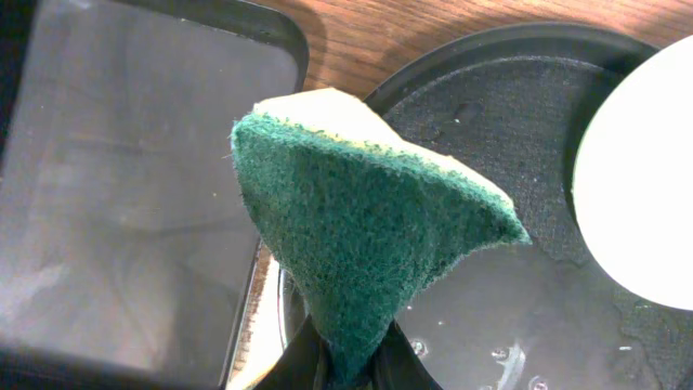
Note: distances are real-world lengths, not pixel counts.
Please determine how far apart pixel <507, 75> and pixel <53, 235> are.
32.8 cm
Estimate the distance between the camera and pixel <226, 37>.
23.3 cm
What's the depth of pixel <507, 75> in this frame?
24.5 cm
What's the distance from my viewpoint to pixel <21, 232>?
23.1 cm
